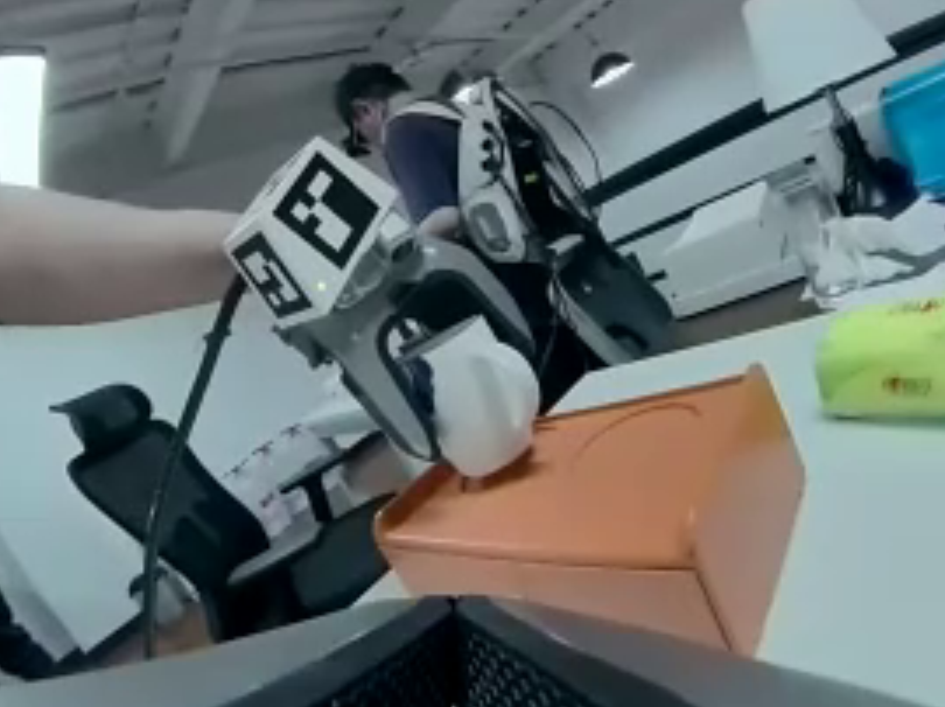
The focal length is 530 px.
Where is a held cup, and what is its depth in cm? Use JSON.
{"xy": [463, 397], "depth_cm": 32.0}
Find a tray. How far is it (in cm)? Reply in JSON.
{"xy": [621, 488], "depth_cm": 25.8}
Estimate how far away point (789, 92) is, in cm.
67.6
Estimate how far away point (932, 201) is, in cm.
49.7
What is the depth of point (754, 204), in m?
0.670
